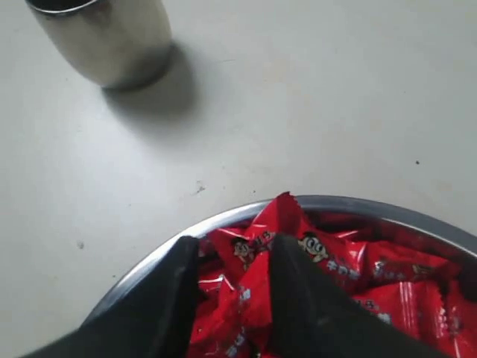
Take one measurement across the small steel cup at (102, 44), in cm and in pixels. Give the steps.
Actual span ≈ 7.2 cm
Endpoints: (55, 44), (170, 44)
Span in pixels = 170 − 55 = 115 px
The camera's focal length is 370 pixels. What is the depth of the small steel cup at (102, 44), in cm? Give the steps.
Depth = focal length × actual span / span in pixels = 370 × 7.2 / 115 = 23.2 cm
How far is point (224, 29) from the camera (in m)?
0.275
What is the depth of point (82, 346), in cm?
6.1
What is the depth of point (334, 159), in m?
0.212
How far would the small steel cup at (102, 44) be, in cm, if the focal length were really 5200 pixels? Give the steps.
Depth = focal length × actual span / span in pixels = 5200 × 7.2 / 115 = 325.6 cm
